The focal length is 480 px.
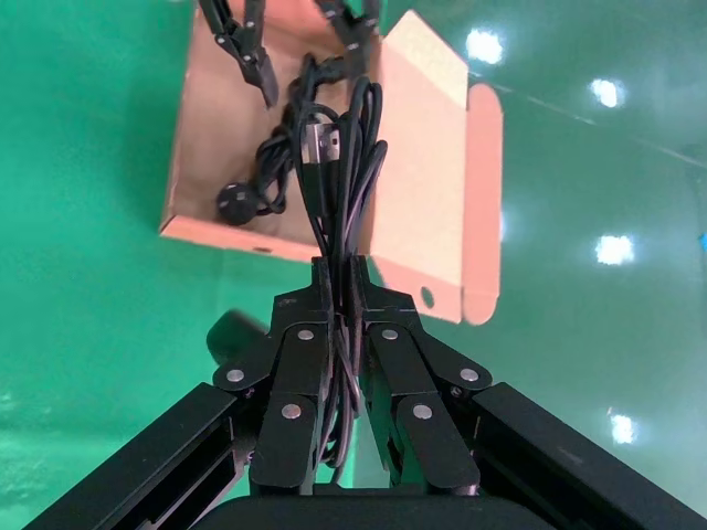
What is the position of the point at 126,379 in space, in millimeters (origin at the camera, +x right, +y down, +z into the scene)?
(-175, 88, 356)

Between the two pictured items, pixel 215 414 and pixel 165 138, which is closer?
pixel 215 414

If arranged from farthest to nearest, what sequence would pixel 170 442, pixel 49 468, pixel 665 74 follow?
1. pixel 665 74
2. pixel 49 468
3. pixel 170 442

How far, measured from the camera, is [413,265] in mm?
501

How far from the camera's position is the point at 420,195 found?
51.5cm

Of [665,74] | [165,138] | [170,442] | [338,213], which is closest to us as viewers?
[170,442]

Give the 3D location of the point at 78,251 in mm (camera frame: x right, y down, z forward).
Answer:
(-210, -11, 349)

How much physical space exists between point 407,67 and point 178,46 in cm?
22.4

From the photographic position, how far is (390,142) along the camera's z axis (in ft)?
1.535

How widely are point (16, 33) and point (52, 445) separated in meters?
0.310

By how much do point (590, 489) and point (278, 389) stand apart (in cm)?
5.5

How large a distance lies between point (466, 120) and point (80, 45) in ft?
1.345

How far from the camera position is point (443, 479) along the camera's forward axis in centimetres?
7.5

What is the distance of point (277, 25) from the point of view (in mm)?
459

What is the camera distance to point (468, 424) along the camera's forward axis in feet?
0.327

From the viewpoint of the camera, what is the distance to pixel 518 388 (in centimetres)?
57.2

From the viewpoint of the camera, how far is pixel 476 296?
0.553 meters

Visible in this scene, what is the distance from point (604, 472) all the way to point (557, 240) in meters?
0.604

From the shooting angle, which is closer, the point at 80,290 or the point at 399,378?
the point at 399,378

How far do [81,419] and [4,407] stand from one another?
0.050 meters

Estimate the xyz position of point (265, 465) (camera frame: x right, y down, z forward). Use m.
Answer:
(-0.014, 0.032, 0.075)

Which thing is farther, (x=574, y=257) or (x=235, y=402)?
(x=574, y=257)

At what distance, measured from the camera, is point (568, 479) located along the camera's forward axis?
0.266 feet
